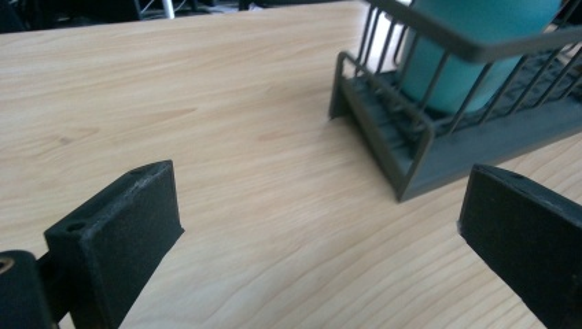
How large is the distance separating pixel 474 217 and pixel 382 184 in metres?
0.120

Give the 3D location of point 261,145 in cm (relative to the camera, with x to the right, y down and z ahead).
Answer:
(-2.2, -1.4, 22.0)

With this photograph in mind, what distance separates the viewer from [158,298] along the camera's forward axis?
0.467 ft

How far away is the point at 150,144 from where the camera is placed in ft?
0.701

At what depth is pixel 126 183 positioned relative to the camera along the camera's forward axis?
0.071 m

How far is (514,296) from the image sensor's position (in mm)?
155

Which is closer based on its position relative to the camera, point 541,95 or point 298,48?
point 541,95

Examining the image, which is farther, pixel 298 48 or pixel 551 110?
pixel 298 48

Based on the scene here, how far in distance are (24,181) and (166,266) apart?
114 millimetres

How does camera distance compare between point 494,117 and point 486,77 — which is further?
point 494,117

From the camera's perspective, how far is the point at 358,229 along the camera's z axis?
0.176 metres

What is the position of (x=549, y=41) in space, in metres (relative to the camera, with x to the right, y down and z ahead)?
(0.121, -0.058, 0.139)

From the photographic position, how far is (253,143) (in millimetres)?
221

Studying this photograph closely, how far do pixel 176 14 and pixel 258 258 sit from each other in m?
2.065

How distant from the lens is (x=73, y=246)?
0.054 metres

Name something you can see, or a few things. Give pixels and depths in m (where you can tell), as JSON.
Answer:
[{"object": "basket", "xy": [412, 147]}, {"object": "teal cup", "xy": [486, 19], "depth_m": 0.141}]

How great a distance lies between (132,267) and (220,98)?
210mm

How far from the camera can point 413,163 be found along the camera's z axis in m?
0.174
